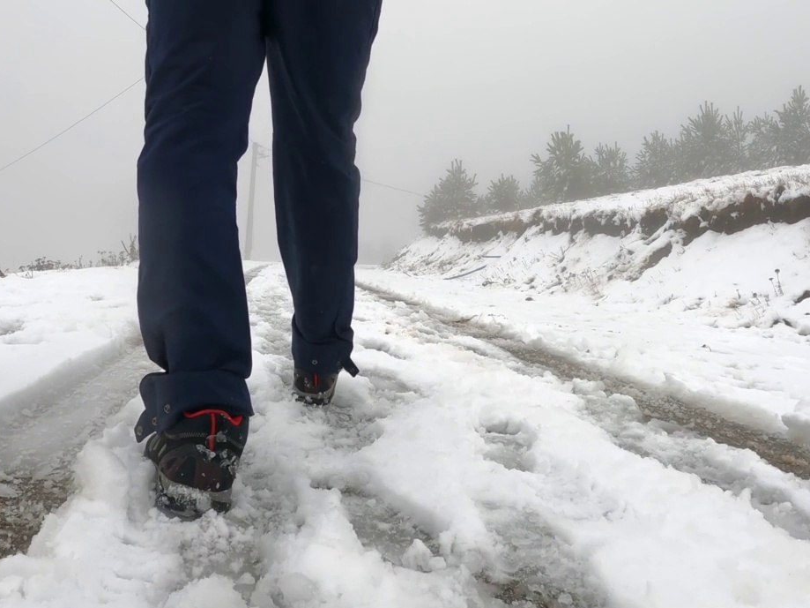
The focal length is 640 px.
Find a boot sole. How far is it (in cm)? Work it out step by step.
Location: (189, 499)
Edge pixels: (156, 497), (233, 506)
Size in pixels = √((233 - 156)² + (506 - 497)²) = 78 px
Actual size ≈ 10.4 cm
Depth = focal length × actual size / size in pixels = 640 × 10.4 / 78 = 85.3 cm
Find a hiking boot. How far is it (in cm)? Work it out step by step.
Location: (197, 462)
Edge pixels: (170, 514), (225, 410)
Size in pixels = √((225 - 170)² + (514 - 410)²) = 118 px
Actual size ≈ 15.8 cm
Depth = focal length × actual size / size in pixels = 640 × 15.8 / 118 = 85.7 cm
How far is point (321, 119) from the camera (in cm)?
102.1
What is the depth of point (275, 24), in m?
0.967
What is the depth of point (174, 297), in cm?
89.9
